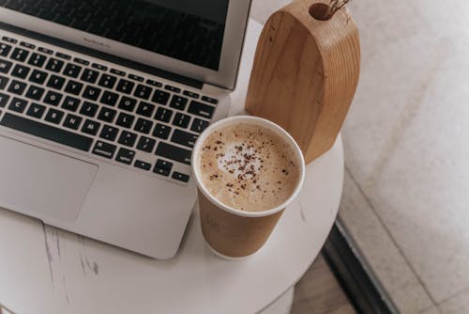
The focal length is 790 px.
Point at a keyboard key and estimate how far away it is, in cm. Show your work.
Pixel: (173, 152)
Edge pixels: (157, 148), (189, 158)
Apparent size = sqrt((189 - 157)^2 + (158 - 148)^2) = 34 px
Physical size: about 3.2 cm
Distance = focal length * physical size / apparent size = 790 * 3.2 / 34 = 74.4 cm
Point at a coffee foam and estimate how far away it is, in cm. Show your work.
Pixel: (249, 167)
Edge pixels: (201, 151), (296, 183)
Apparent size = sqrt((296 - 201)^2 + (183 - 151)^2) = 100 px
Physical size: about 8.3 cm
Distance = focal length * physical size / apparent size = 790 * 8.3 / 100 = 65.6 cm
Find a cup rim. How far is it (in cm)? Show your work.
Pixel: (263, 124)
Edge pixels: (193, 148), (303, 180)
Apparent size = sqrt((303 - 193)^2 + (180 - 148)^2) = 115 px
Physical size: about 9.6 cm
Distance = focal length * physical size / apparent size = 790 * 9.6 / 115 = 65.9 cm
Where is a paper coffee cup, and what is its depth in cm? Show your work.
Pixel: (234, 221)
Edge pixels: (229, 257), (255, 117)
Apparent size = sqrt((255 - 229)^2 + (257 - 117)^2) = 142 px
Physical size: about 11.6 cm
Distance = focal length * physical size / apparent size = 790 * 11.6 / 142 = 64.5 cm
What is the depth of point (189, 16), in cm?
72.0
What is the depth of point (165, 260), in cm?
69.7
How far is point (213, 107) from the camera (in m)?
0.761
